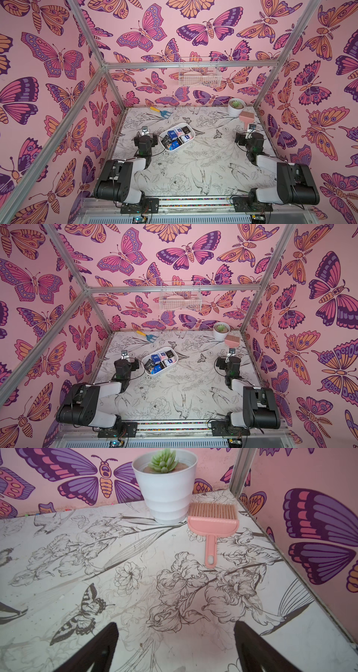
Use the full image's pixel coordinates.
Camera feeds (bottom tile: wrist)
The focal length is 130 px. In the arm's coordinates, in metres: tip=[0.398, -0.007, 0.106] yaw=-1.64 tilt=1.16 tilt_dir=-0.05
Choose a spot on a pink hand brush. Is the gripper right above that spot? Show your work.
Pink hand brush: pixel (212, 526)
Where the gripper would land: (179, 647)
Error right in the picture ≈ 0.078 m
Error up in the picture ≈ 0.222 m
Picture right, in the arm's axes = (cos(yaw), sin(yaw)) = (cos(-1.64), sin(-1.64)) = (-0.069, -0.998)
Picture up, in the arm's axes = (-sin(yaw), cos(yaw)) = (0.998, -0.069)
Move = error right * picture right + error up * picture up = 0.078 * (-0.069, -0.998) + 0.222 * (0.998, -0.069) = (0.216, -0.093) m
New position = tip + move = (0.398, -0.007) + (0.216, -0.093) = (0.614, -0.100) m
Distance to move = sqrt(0.216^2 + (-0.093)^2) = 0.235 m
Lined up (within 0.02 m)? 0.235 >= 0.02, so no
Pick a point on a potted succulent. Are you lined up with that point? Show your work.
Potted succulent: pixel (166, 496)
Where the gripper would land: (179, 647)
Error right in the picture ≈ -0.022 m
Error up in the picture ≈ 0.214 m
Picture right, in the arm's axes = (cos(yaw), sin(yaw)) = (cos(-1.64), sin(-1.64)) = (-0.069, -0.998)
Picture up, in the arm's axes = (-sin(yaw), cos(yaw)) = (0.998, -0.069)
Move = error right * picture right + error up * picture up = -0.022 * (-0.069, -0.998) + 0.214 * (0.998, -0.069) = (0.215, 0.007) m
New position = tip + move = (0.398, -0.007) + (0.215, 0.007) = (0.613, 0.000) m
Distance to move = sqrt(0.215^2 + 0.007^2) = 0.215 m
Lined up (within 0.02 m)? 0.215 >= 0.02, so no
